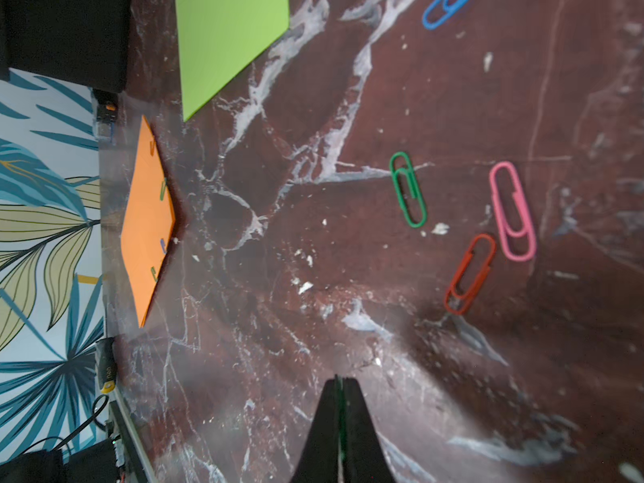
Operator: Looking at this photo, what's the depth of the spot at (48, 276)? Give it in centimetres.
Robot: 60.9 cm
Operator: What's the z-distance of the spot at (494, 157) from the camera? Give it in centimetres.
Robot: 8.1 cm
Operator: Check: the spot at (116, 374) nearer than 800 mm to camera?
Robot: yes
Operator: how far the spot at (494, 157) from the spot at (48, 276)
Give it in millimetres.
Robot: 824 mm
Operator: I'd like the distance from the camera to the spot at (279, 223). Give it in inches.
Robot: 6.3 in
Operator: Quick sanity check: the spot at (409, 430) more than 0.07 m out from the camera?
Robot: yes
